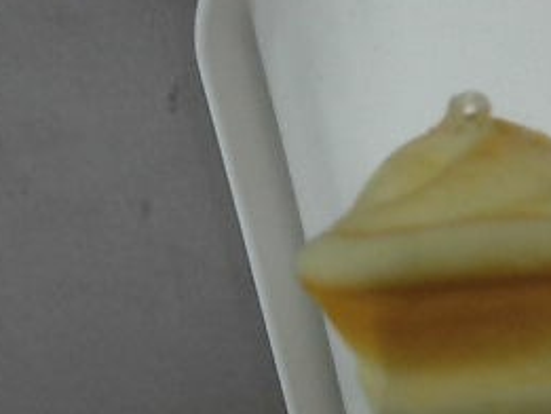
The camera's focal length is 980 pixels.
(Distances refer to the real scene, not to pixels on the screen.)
Prompt: Based on this photo, what's the distance between the spot at column 115, row 55 and the spot at column 157, row 20?
Response: 14 millimeters

Prompt: between the spot at column 136, row 22 and the spot at column 391, row 269 which is further from camera
Response: the spot at column 136, row 22

Prompt: What's farther from the viewpoint: the spot at column 7, row 406 or the spot at column 157, row 20?
Response: the spot at column 7, row 406

